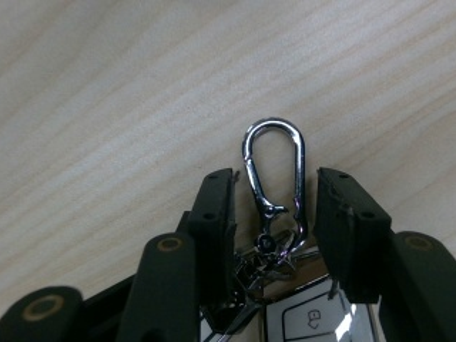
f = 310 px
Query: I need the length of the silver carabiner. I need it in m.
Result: 0.047 metres
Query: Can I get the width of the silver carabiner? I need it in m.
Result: 0.016 metres
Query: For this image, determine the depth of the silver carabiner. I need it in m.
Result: 0.092 metres
